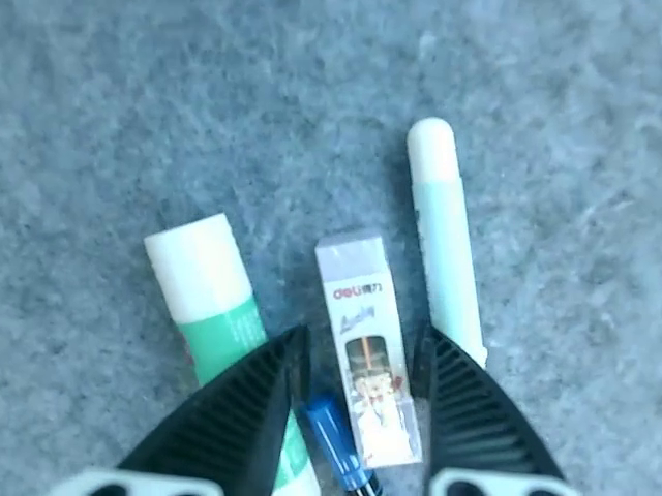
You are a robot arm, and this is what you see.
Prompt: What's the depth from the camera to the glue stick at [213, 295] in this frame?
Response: About 10.4 centimeters.

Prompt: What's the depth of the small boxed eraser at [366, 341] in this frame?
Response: About 11.0 centimeters.

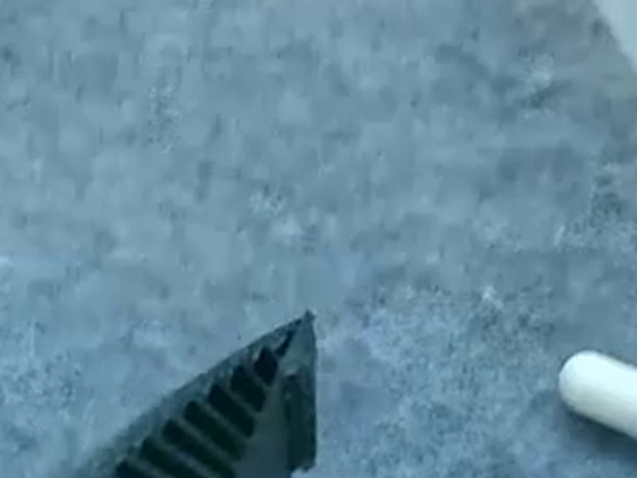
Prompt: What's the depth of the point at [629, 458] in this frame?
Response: About 17.4 centimeters.

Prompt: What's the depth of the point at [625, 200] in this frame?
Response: About 19.7 centimeters.

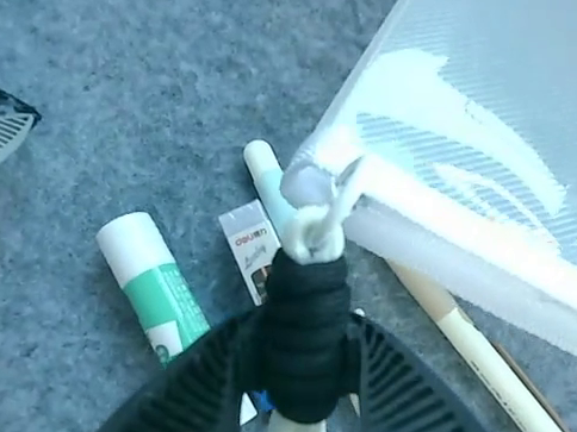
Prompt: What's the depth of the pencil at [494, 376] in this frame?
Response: About 17.7 centimeters.

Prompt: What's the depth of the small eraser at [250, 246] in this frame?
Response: About 18.5 centimeters.

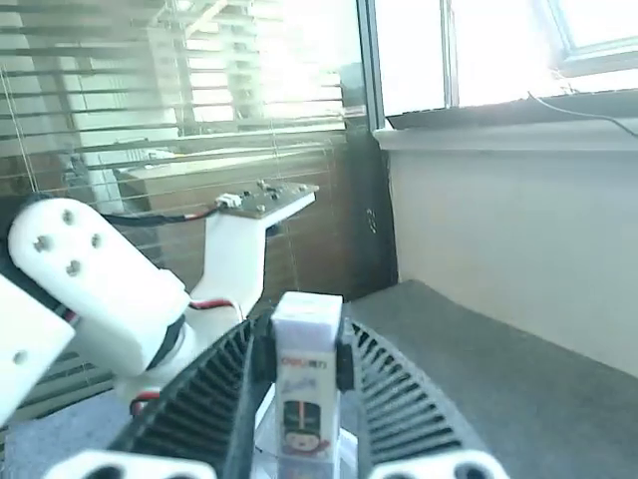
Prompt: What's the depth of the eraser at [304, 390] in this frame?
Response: About 12.2 centimeters.

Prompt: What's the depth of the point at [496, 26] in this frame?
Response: About 86.0 centimeters.

